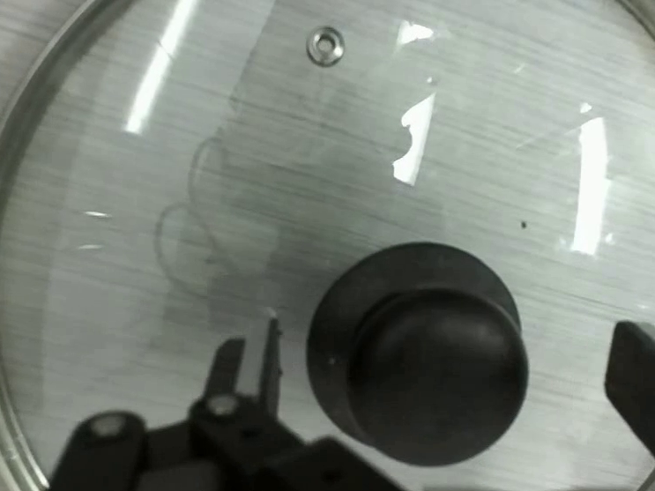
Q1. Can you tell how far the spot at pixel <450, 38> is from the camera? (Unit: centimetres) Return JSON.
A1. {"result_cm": 19.5}

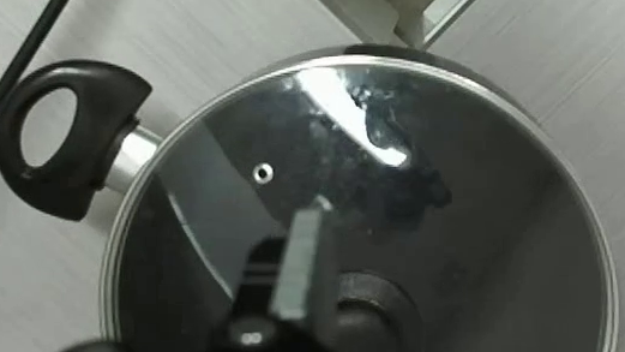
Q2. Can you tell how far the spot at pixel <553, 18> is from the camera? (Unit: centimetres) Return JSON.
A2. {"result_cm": 48.8}

